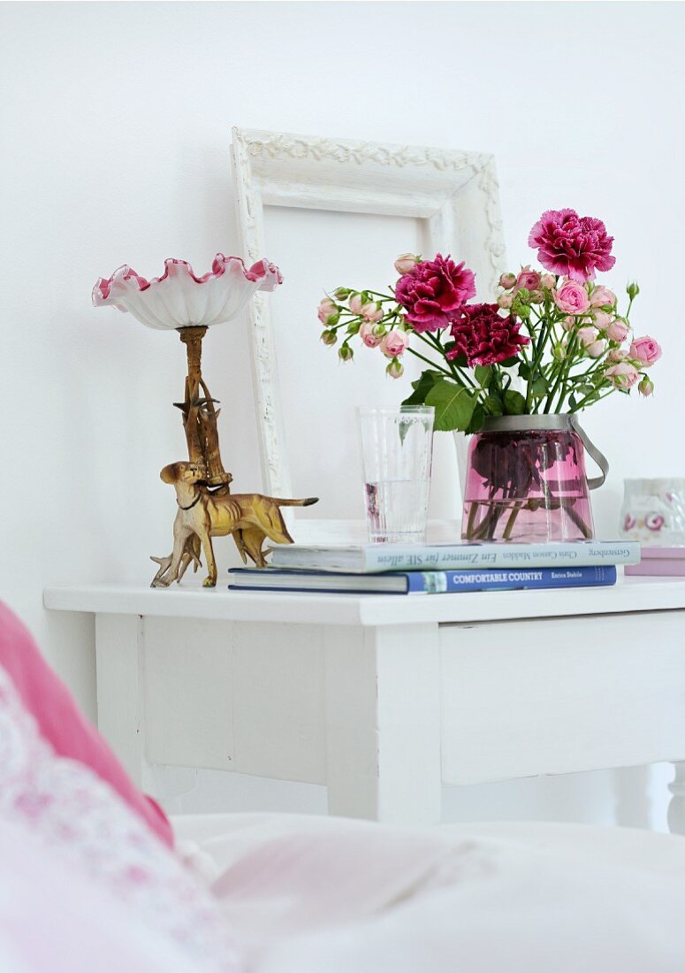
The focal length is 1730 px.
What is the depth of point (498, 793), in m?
1.85
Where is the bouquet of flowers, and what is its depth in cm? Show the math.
Position in the image: (506, 334)
Endpoints: (322, 334), (651, 338)
Size in pixels = √((651 - 322)² + (338 - 334)²) = 329 px
Real size ≈ 30.8 cm
Depth = focal length × real size / size in pixels = 1730 × 30.8 / 329 = 162.0 cm
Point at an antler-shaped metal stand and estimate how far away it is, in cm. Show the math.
Position in the image: (201, 412)
Endpoints: (187, 329), (211, 485)
Size in pixels = √((211 - 187)² + (485 - 329)²) = 158 px
Real size ≈ 14.4 cm
Depth = focal length × real size / size in pixels = 1730 × 14.4 / 158 = 157.7 cm
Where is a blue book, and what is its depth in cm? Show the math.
Position in the image: (418, 582)
Endpoints: (228, 585), (613, 579)
Size in pixels = √((613 - 228)² + (585 - 579)²) = 385 px
Real size ≈ 31.4 cm
Depth = focal length × real size / size in pixels = 1730 × 31.4 / 385 = 141.1 cm
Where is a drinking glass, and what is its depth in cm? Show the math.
Position in the image: (397, 471)
Endpoints: (397, 409), (397, 542)
Size in pixels = 542 - 409 = 133 px
Real size ≈ 11.7 cm
Depth = focal length × real size / size in pixels = 1730 × 11.7 / 133 = 152.2 cm
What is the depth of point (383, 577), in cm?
137.0
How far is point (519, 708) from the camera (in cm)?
141.9
